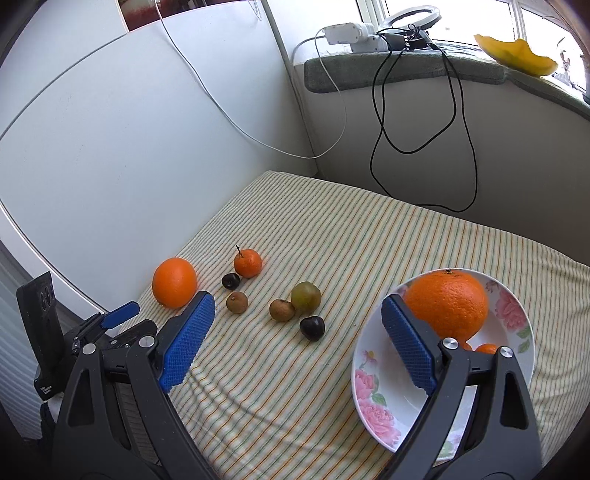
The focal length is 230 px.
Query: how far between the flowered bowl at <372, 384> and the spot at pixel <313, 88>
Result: About 52 cm apart.
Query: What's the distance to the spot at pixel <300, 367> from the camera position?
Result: 19 cm or so.
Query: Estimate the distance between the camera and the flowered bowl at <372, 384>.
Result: 14 cm or so.
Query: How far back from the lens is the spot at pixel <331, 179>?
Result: The spot at pixel <331, 179> sits about 60 cm away.
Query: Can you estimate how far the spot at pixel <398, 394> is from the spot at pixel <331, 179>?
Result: It's about 54 cm.
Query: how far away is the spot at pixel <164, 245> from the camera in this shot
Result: 36 cm or so.
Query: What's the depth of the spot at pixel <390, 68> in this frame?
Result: The depth is 30 cm.
